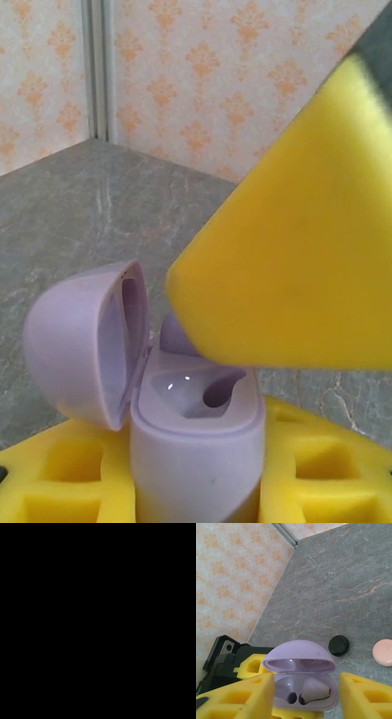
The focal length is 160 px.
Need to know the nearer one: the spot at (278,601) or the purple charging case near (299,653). The purple charging case near (299,653).
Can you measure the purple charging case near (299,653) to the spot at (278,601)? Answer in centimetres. 56.9 cm.
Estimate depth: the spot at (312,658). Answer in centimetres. 9.1 cm.
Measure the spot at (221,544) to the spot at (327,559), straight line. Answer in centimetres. 42.0 cm.
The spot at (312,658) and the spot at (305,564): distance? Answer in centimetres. 59.5 cm.
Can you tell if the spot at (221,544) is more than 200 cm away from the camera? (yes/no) No.
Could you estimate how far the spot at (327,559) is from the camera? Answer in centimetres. 54.8 cm.
